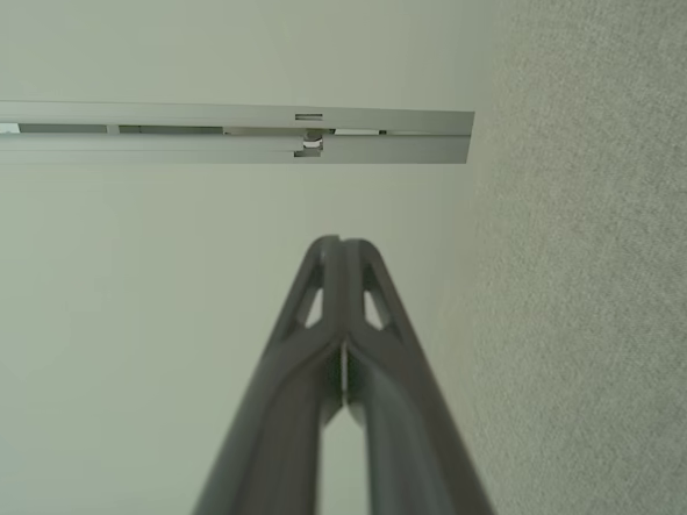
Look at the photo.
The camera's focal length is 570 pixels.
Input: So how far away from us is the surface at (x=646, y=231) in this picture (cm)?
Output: 20.7 centimeters.
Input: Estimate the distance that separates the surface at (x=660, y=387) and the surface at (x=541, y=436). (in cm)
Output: 11.4 centimeters.
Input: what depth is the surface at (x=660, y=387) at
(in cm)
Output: 20.5 centimeters.
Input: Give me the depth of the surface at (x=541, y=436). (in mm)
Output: 308 millimeters.
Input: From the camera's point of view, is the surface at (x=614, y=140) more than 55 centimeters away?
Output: No.
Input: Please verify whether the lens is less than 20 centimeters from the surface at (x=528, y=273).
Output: No.
